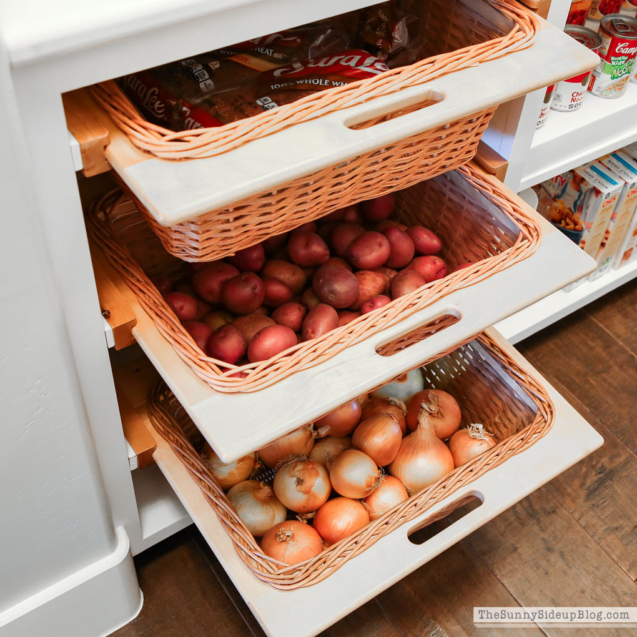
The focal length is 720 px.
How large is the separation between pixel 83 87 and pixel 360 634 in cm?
85

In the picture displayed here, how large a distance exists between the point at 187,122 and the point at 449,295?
325 millimetres

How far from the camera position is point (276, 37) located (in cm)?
85

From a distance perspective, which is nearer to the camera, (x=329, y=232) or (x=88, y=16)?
(x=88, y=16)

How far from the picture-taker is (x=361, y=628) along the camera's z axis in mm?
1076

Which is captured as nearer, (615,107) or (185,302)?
(185,302)

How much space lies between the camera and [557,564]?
116cm

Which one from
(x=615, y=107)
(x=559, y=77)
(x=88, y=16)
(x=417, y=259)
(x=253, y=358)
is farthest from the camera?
(x=615, y=107)

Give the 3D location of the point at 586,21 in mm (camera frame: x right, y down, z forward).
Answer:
(441, -490, 1191)

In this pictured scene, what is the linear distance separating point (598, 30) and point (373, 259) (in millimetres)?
554

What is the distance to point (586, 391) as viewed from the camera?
4.52 feet

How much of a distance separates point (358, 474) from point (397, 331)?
28 cm

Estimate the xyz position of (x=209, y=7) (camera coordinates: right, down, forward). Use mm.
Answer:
(-83, -237, 550)

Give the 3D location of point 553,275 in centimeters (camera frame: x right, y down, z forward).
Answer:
(25, -5, 77)

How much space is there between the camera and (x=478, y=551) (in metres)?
1.17

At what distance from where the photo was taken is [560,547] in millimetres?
1177

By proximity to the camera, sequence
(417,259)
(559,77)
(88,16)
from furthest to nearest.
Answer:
(417,259) > (559,77) > (88,16)

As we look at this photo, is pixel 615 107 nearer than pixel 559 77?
No

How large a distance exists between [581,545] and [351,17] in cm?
89

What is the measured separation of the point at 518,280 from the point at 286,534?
408mm

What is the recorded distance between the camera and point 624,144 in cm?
120

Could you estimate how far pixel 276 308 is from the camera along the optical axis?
3.05ft

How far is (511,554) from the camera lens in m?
1.16
